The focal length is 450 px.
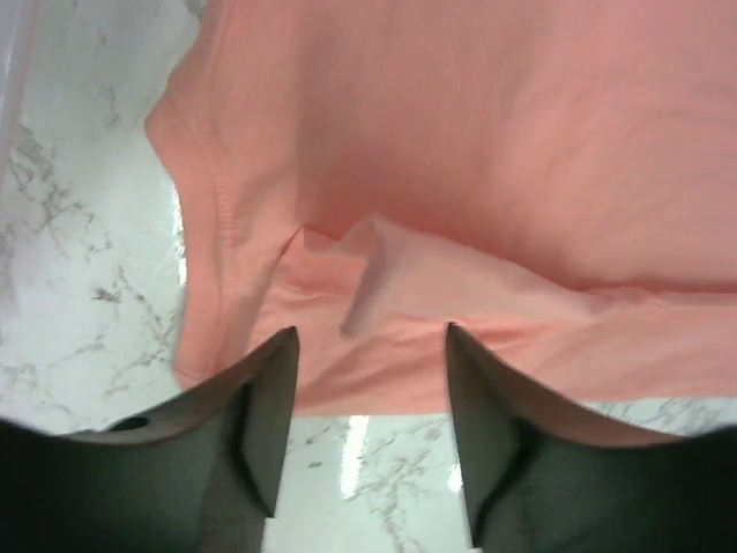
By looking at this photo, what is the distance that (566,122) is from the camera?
0.247m

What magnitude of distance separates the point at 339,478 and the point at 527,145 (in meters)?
0.278

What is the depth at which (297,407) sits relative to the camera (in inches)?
12.24

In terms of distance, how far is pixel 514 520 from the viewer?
0.248 feet

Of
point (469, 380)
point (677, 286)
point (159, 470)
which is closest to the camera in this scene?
point (159, 470)

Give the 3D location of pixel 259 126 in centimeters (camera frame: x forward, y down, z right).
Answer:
(22.3, -7.4, -5.4)

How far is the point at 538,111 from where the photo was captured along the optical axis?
242 millimetres

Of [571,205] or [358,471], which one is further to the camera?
[358,471]

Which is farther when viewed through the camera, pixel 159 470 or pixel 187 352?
pixel 187 352

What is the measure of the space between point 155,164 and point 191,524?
19.8 cm

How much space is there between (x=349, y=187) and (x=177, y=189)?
8.8 centimetres

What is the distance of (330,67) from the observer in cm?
21.6

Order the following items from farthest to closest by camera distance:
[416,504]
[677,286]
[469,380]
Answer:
[416,504] → [677,286] → [469,380]

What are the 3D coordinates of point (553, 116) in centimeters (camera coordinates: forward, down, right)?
(24.4, -8.7, 10.1)

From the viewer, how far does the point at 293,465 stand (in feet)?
1.115

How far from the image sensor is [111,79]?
0.203 metres

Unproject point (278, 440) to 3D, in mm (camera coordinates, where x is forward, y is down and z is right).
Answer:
(119, 43, -24)

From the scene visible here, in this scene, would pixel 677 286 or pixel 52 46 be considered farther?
pixel 677 286

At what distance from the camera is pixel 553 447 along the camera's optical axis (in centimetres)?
5.8

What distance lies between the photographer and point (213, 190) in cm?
23.4

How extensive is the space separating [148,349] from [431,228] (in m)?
0.184

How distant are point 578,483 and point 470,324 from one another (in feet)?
0.804
